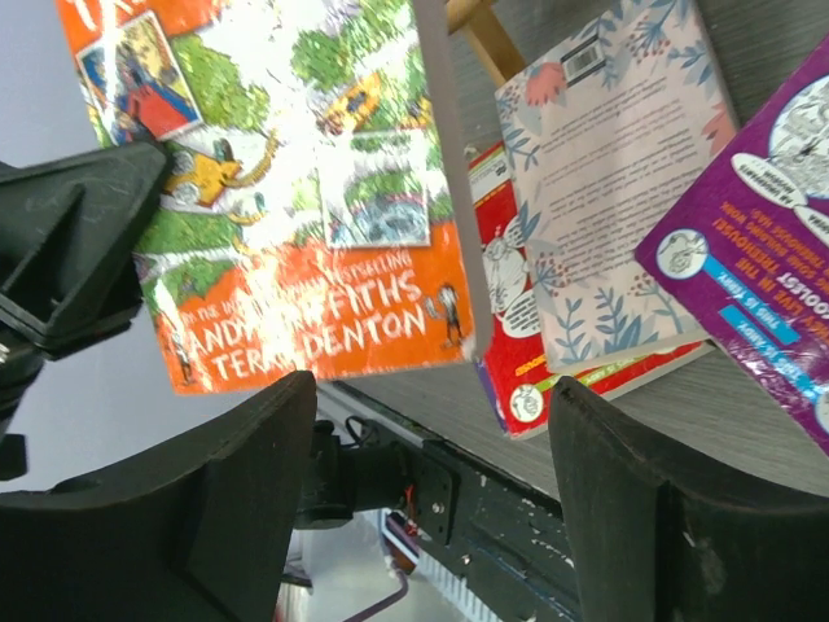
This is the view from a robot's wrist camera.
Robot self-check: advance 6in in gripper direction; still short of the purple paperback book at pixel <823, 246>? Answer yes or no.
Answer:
No.
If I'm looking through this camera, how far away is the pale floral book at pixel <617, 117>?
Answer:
12.3in.
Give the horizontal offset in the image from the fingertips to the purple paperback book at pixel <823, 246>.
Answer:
6.0in right.
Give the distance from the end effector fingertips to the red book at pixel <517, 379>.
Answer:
8.3in.
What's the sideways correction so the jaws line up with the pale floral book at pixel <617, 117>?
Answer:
4.0in right.
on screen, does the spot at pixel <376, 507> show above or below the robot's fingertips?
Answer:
Below.
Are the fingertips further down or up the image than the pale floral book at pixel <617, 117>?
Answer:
Down.
